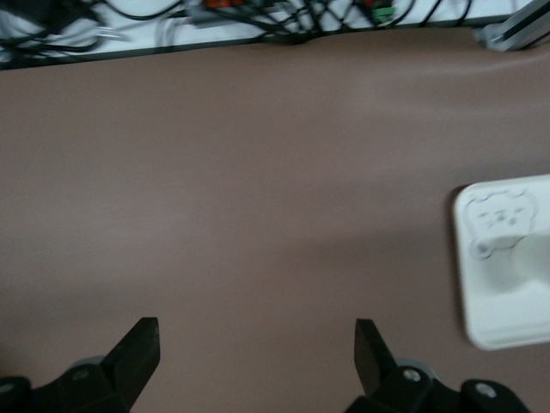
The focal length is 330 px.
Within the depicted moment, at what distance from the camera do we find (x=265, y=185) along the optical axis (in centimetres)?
43.5

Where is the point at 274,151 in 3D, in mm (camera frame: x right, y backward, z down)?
(-4, -436, -76)

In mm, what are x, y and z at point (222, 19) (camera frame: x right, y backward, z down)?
(-73, -432, -249)

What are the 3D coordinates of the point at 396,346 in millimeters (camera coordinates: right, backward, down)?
(160, -445, 183)

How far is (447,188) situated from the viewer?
1.468ft

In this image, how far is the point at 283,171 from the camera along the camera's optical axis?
0.436 meters

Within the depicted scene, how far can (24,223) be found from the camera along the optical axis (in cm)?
41.9

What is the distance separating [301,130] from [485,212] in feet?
0.896

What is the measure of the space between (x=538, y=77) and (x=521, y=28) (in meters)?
0.076

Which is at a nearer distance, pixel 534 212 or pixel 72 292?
pixel 72 292

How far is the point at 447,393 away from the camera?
0.104m

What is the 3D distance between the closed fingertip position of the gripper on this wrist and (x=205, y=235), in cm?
28.1

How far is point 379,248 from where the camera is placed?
1.454ft

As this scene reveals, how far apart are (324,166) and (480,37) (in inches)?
11.04

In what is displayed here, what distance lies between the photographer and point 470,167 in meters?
0.449

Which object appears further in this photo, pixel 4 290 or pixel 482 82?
pixel 482 82

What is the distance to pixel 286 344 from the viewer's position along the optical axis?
437 mm

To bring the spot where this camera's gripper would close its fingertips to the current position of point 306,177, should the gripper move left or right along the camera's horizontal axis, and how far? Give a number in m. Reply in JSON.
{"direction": "right", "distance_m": 0.048}

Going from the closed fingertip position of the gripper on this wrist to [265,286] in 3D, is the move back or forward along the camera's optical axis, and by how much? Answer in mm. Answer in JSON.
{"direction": "forward", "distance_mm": 271}

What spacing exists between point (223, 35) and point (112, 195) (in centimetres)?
25.4

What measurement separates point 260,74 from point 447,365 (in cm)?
46.3

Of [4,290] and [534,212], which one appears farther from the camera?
[534,212]

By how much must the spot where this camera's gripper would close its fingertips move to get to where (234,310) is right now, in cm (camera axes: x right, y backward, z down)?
(-4.6, -26.9, 6.8)

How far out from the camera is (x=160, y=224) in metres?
0.428

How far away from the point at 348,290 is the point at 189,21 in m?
0.411
